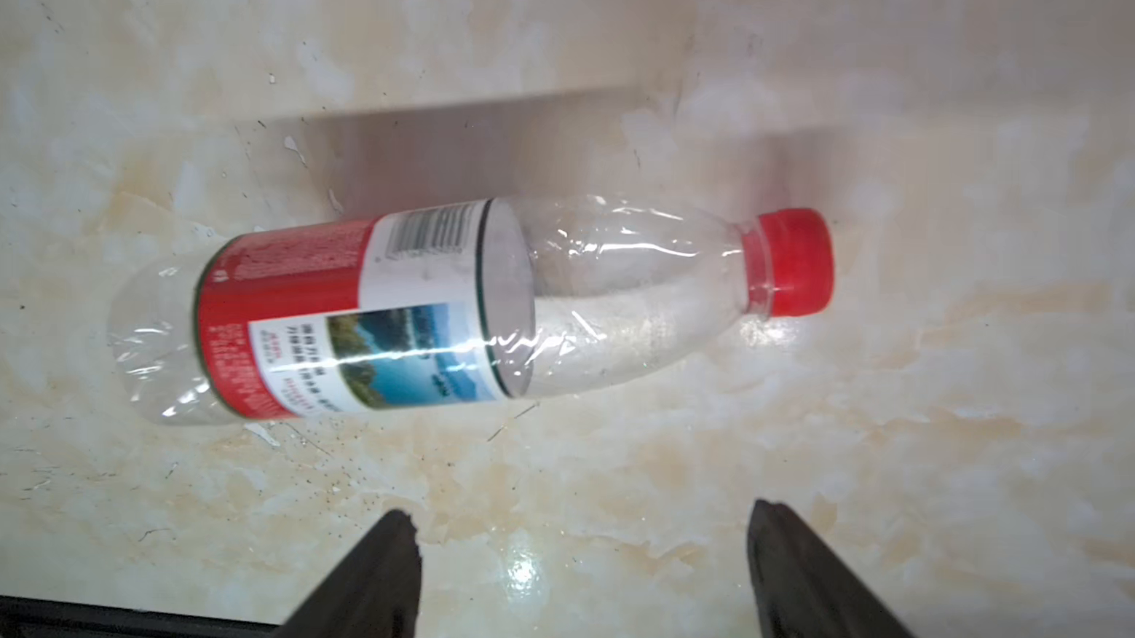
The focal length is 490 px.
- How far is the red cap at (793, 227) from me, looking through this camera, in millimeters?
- 145 mm.
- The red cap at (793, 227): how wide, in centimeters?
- 1.9 cm.
